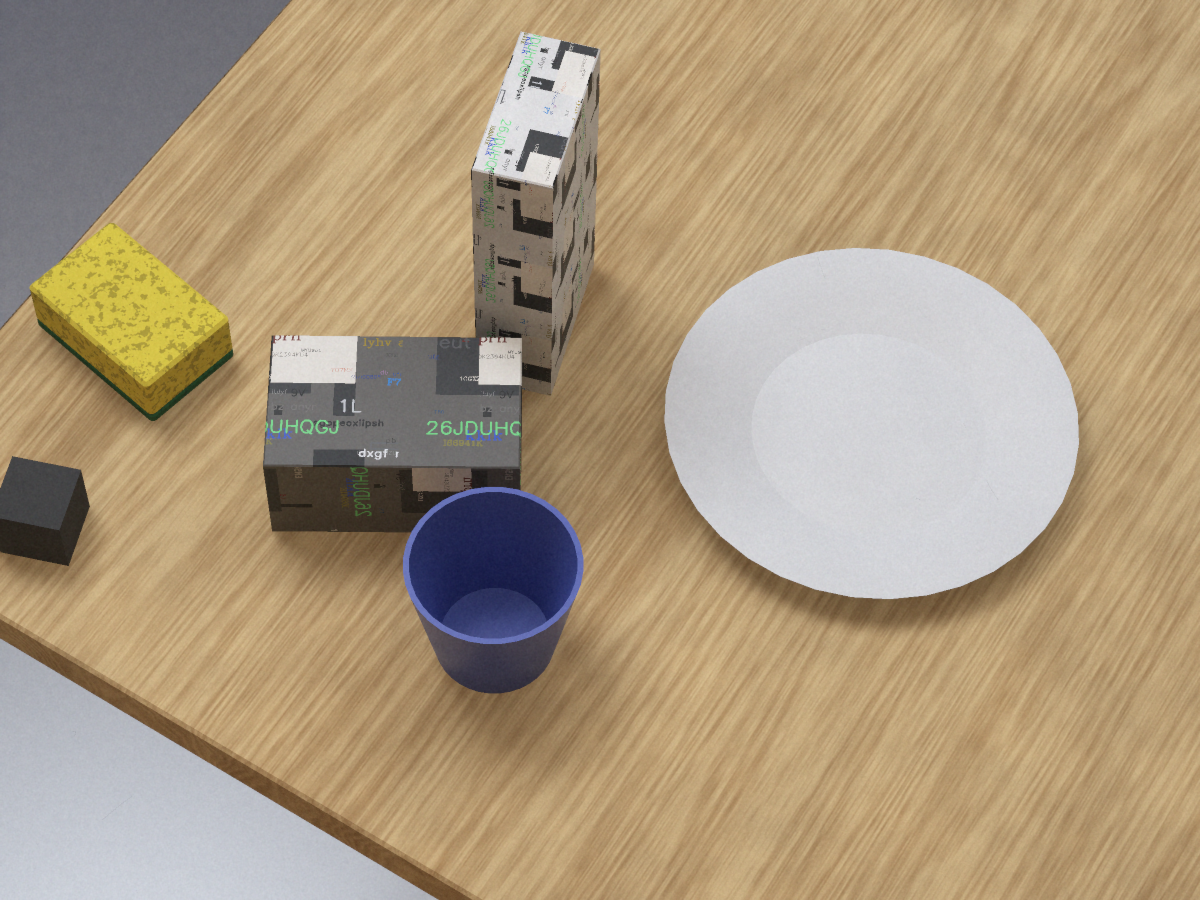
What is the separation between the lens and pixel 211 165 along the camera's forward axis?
5.651 ft

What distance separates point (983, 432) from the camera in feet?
5.361

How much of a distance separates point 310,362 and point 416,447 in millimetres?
76

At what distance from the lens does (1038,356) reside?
64.78 inches

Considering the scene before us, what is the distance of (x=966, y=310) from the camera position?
5.459 ft

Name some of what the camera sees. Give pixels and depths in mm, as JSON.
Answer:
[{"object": "box", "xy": [387, 427], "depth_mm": 1554}, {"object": "sponge", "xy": [132, 321], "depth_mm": 1621}]

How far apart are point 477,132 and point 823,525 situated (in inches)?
12.63

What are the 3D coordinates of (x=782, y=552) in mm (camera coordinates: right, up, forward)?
(95, -53, 1580)

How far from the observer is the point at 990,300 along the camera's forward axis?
166.3cm

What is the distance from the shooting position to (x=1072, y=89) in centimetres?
176.3

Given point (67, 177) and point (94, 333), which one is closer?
point (94, 333)

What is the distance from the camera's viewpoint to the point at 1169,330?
5.499ft

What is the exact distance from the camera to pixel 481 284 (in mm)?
1572

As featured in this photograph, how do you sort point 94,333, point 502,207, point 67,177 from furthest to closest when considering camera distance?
point 67,177 > point 94,333 > point 502,207

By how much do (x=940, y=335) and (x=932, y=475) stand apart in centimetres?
8.8

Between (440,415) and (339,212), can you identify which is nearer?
(440,415)

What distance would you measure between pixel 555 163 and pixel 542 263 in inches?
2.66

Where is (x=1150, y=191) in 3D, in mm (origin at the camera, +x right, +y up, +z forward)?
(312, 147, 1726)
